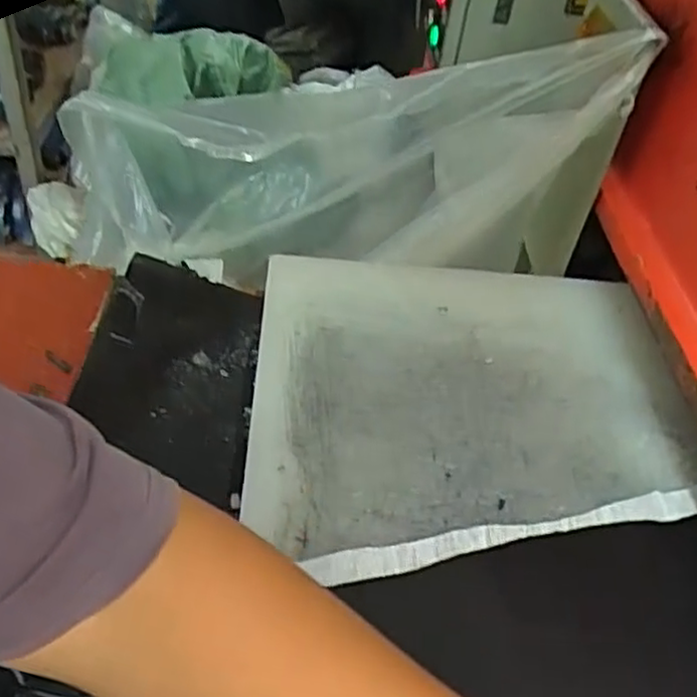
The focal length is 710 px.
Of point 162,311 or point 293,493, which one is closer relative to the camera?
point 293,493

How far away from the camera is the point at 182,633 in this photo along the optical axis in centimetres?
27.8

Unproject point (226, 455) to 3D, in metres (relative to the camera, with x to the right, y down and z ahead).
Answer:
(-0.091, 0.080, 0.535)

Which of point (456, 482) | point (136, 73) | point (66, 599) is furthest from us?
point (136, 73)

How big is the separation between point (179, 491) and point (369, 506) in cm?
18.3

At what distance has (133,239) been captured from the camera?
73.2 centimetres

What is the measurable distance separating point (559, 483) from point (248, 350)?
0.268 m

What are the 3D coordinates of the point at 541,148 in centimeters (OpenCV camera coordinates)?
(16.8, -17.4, 62.4)

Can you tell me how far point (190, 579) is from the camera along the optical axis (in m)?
0.283

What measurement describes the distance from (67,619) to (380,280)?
0.414 meters

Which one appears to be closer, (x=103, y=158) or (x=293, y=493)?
(x=293, y=493)

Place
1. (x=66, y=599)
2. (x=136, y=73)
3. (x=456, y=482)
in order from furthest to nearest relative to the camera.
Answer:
(x=136, y=73)
(x=456, y=482)
(x=66, y=599)

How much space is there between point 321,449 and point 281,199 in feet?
1.302

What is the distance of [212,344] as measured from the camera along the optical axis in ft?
1.927

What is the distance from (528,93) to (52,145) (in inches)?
47.31

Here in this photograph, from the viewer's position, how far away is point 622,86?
0.576 m

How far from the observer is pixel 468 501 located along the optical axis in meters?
0.475

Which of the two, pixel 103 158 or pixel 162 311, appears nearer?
pixel 162 311

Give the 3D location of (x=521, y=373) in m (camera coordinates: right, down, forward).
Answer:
(0.137, 0.020, 0.561)

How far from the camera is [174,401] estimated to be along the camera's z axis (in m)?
0.547

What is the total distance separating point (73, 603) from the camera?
0.890 feet

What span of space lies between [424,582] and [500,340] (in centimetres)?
23.7

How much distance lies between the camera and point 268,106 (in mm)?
685
